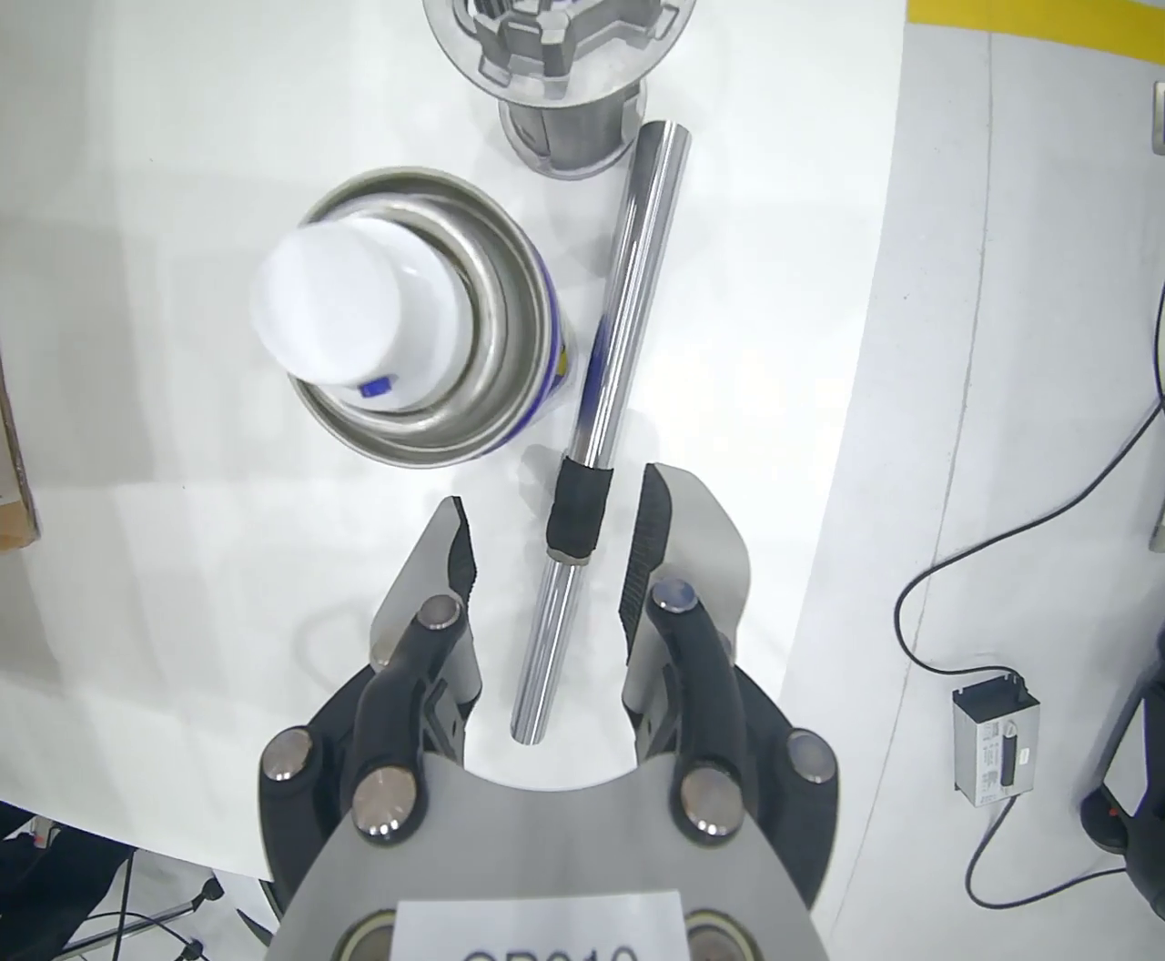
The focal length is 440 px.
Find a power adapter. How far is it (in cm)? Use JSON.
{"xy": [993, 744], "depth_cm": 72.7}
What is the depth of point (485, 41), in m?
0.084
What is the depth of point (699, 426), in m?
0.162
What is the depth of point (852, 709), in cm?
80.5
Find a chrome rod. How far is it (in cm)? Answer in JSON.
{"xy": [621, 300], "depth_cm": 13.6}
